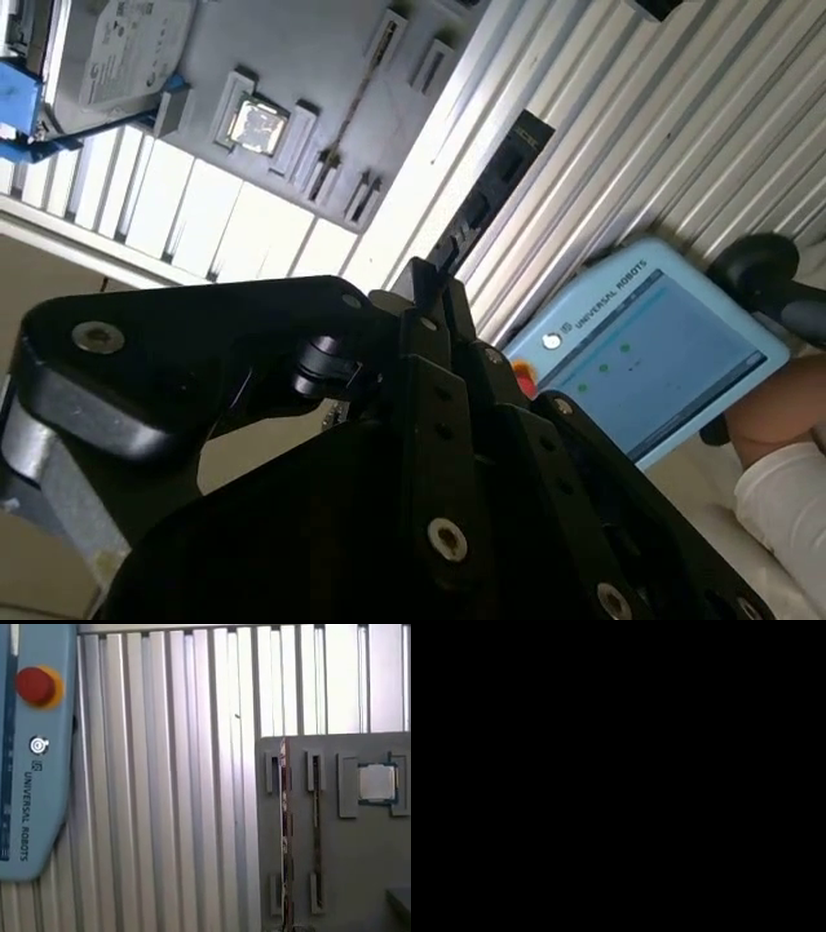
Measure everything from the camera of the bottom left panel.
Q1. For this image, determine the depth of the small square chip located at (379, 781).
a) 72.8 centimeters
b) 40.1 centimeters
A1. b

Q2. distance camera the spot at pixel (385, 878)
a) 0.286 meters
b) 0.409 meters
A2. b

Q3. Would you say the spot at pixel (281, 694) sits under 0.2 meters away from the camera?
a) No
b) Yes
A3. a

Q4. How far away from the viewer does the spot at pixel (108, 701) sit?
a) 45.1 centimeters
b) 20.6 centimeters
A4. a

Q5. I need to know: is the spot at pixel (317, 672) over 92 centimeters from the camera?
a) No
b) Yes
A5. a

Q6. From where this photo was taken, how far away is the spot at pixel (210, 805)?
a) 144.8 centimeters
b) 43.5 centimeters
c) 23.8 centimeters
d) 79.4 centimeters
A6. b

